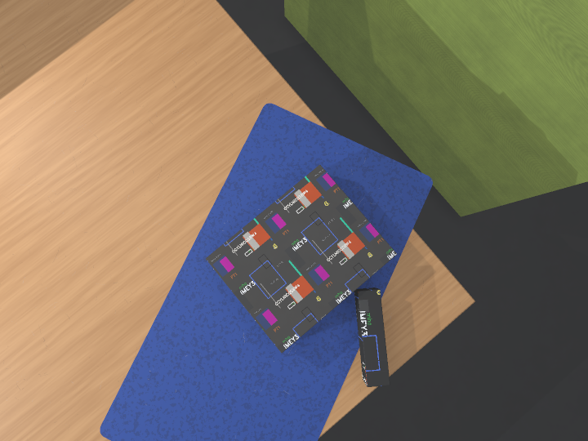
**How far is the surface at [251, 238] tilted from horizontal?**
0 deg.

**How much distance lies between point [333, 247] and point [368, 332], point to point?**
13.2cm.

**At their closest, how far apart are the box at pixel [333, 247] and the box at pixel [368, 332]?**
0.5cm.

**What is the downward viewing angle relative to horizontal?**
84 deg.

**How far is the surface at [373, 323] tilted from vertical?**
90 deg.

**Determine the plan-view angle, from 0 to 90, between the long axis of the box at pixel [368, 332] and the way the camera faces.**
5 deg.

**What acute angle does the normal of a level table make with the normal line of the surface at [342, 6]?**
90 deg.

